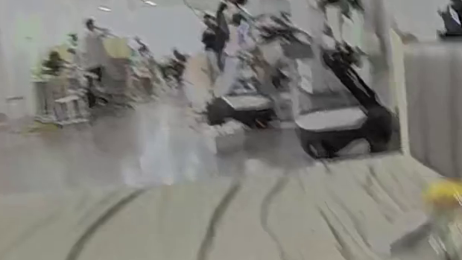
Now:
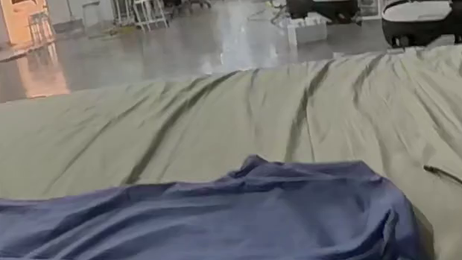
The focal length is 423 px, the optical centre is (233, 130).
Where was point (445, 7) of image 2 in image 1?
[359, 115]
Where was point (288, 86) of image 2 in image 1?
[200, 204]
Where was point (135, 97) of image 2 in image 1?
[52, 208]
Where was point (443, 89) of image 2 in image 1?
[348, 205]
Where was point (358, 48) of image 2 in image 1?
[274, 156]
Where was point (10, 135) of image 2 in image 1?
out of view
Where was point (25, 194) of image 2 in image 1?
out of view
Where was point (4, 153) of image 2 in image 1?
out of view
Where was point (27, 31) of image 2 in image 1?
out of view
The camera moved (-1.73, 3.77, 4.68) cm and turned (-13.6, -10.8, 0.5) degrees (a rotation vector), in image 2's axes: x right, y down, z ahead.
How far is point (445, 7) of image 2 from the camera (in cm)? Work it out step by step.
Match in image 1: (359, 115)
Lens distortion: too large to triangulate
Estimated depth ≈ 258.4 cm
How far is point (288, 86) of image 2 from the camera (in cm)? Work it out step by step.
Match in image 1: (200, 204)
Lens distortion: small
Corrected for the turn = (200, 204) rotated by (13.6, 10.8, -0.5) degrees = (280, 103)
Disparity in y = 103 - 86 = 17 px
Pixels from centre = 103 - 130 = -27 px
Depth = (focal length · move down - pixels from centre · move ahead) / disparity = (423 · 3.77 - (-27) · 4.68) / 17 = (1594.71 - (-126.36)) / 17 = 1721.07 / 17 = 101.2 cm
